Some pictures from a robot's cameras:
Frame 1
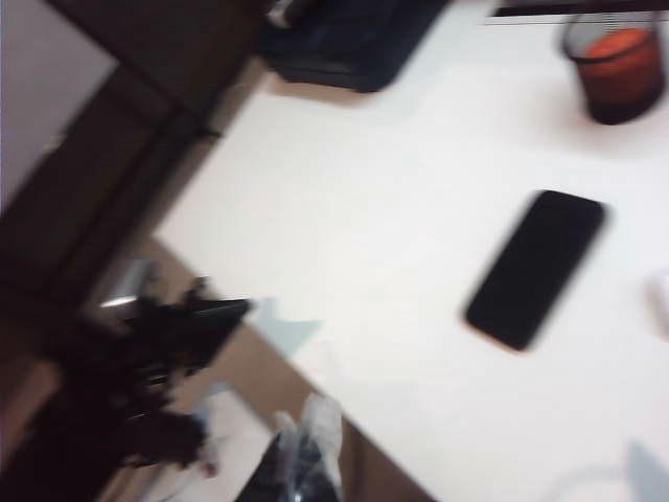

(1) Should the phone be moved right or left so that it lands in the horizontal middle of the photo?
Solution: Left
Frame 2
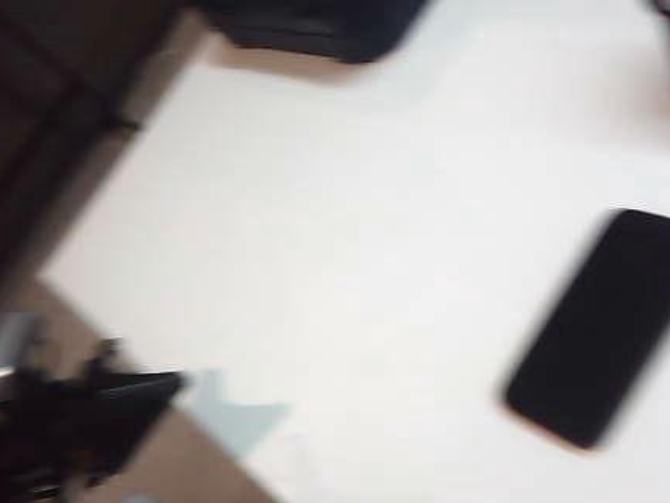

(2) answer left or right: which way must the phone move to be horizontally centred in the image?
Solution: Left
